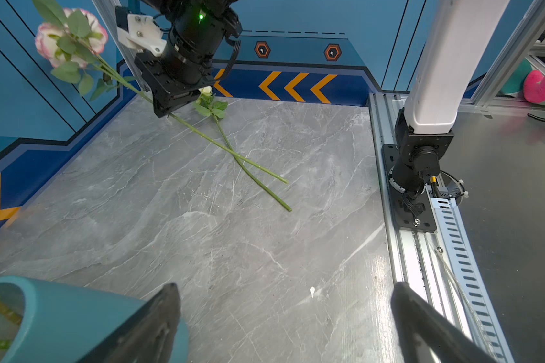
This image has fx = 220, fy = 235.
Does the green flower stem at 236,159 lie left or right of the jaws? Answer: left
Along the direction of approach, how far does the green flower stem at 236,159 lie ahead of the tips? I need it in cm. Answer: 39.9 centimeters
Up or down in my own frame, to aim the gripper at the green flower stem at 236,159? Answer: down
